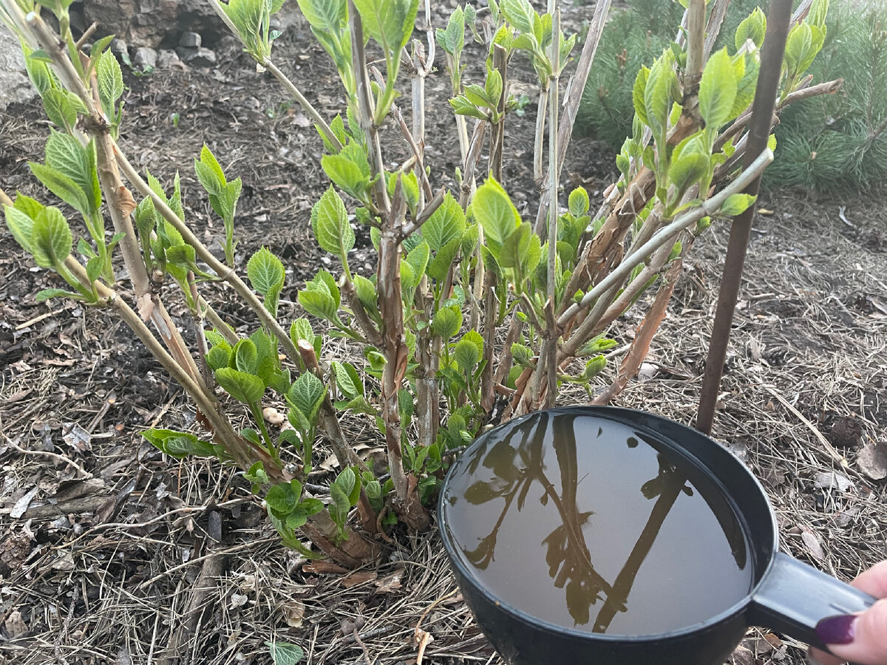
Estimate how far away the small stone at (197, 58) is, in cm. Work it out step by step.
Endpoints: (179, 56), (217, 56)
Actual size ≈ 7.1 cm
Apparent size = 217 - 179 = 38 px
Focal length ≈ 680 px
Depth = focal length × actual size / apparent size = 680 × 7.1 / 38 = 127.1 cm
